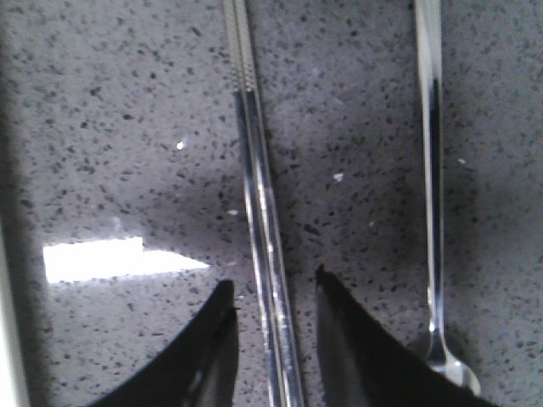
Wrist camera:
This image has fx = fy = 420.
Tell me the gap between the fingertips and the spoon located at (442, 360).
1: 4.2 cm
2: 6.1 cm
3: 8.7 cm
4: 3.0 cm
3
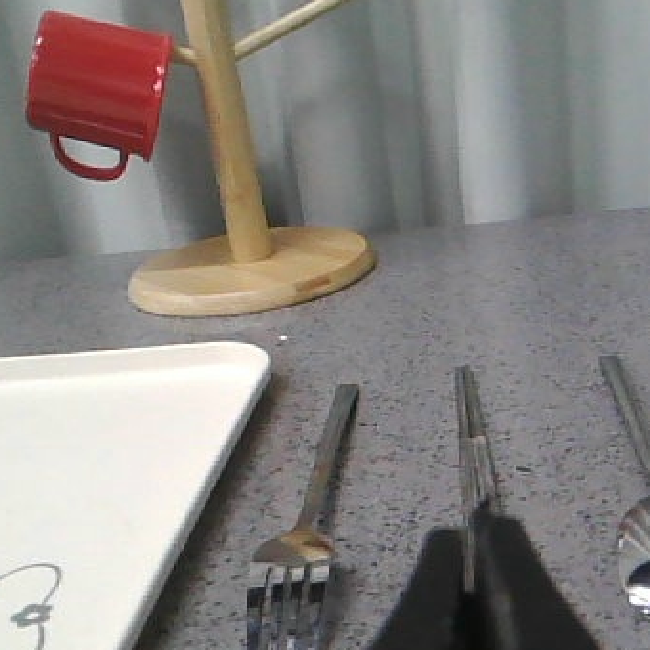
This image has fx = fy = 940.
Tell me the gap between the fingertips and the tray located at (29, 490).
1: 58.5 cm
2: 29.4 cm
2
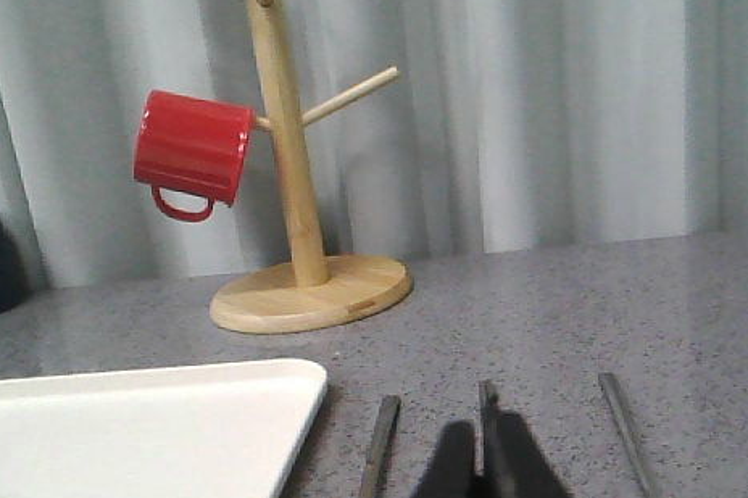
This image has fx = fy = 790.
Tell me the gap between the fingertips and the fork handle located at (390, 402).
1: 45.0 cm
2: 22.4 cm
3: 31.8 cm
3
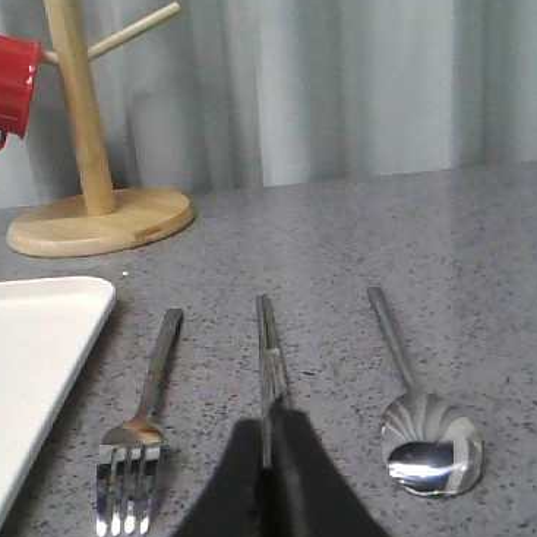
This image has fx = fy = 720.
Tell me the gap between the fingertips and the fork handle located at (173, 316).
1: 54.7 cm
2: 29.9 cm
2
